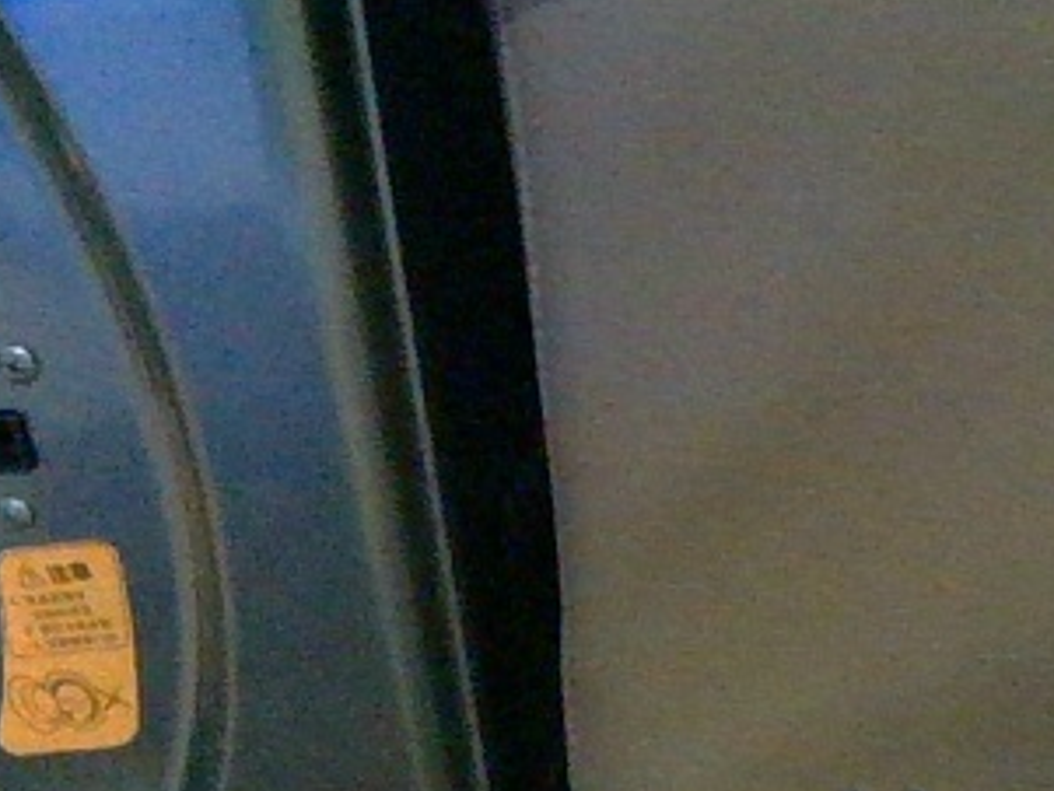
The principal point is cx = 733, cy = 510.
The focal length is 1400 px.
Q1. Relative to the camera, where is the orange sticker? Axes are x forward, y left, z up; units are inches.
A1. 13.5, 6.6, -1.3

